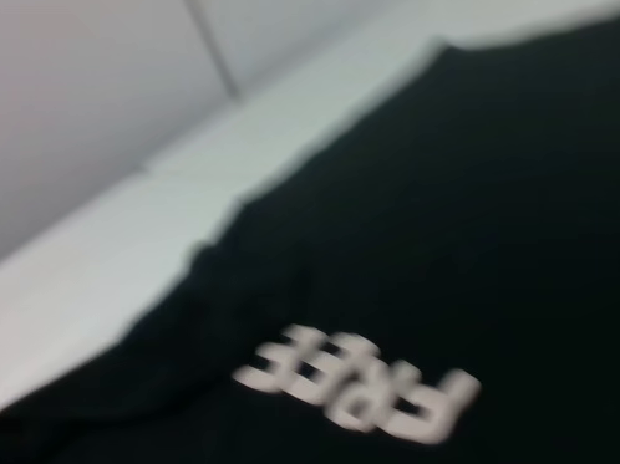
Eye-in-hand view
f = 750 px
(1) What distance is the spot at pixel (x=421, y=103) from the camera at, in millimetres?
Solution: approx. 720 millimetres
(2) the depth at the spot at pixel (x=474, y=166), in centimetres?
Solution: approx. 56.7 centimetres
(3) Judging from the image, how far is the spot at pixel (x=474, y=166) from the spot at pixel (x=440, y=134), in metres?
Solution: approx. 0.084 metres
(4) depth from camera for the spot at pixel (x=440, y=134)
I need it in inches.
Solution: approx. 25.3 inches
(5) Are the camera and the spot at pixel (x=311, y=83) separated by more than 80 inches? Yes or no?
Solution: no
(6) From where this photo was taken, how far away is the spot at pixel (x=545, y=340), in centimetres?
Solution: approx. 37.0 centimetres
